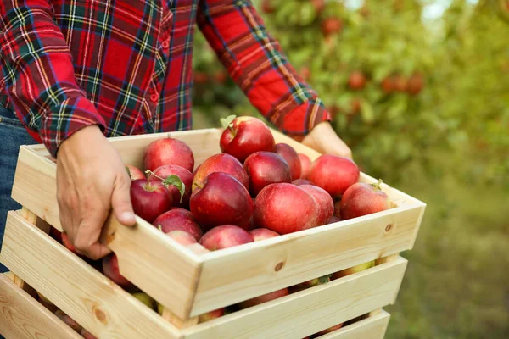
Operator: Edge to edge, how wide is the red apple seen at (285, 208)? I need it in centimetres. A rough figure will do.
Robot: 8 centimetres
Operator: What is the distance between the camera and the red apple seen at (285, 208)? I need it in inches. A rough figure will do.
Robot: Roughly 49 inches from the viewpoint.
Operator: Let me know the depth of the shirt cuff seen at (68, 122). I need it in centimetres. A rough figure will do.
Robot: Roughly 122 centimetres.
